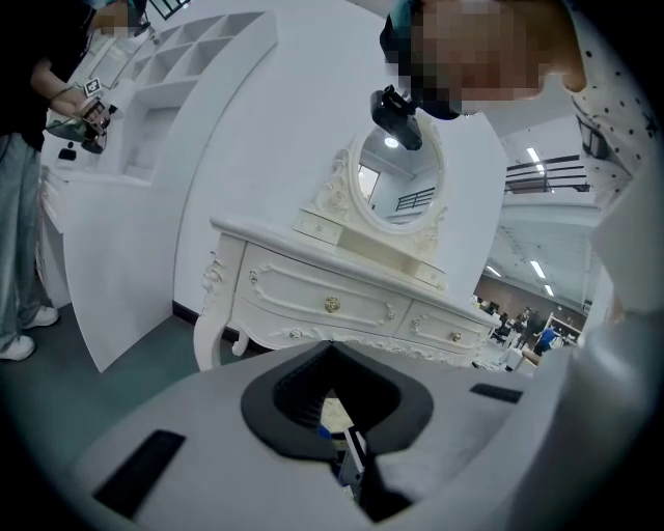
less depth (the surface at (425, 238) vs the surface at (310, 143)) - the surface at (310, 143)
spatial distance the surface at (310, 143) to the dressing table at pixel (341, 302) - 71.0cm
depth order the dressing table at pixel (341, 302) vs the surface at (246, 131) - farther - the surface at (246, 131)
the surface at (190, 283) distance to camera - 71.4cm
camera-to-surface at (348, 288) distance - 31.7cm
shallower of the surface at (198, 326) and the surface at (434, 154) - the surface at (198, 326)
